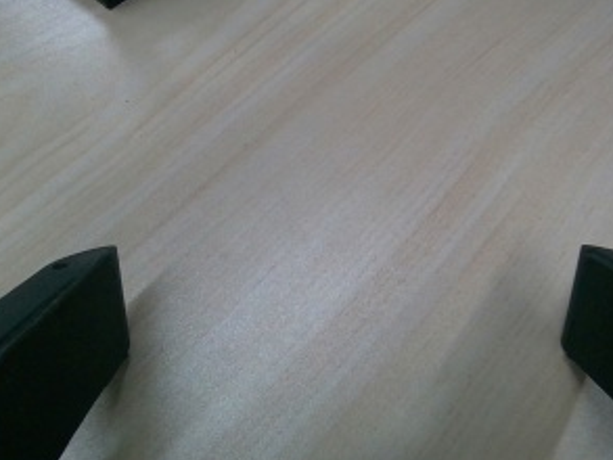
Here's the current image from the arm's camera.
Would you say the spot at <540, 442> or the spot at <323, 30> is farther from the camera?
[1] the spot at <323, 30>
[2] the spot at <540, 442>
1
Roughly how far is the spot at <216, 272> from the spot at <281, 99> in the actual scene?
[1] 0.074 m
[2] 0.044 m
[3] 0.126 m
1
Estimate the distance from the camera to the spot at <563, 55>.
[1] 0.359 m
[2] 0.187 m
2
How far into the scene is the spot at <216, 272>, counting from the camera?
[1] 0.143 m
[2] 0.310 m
1
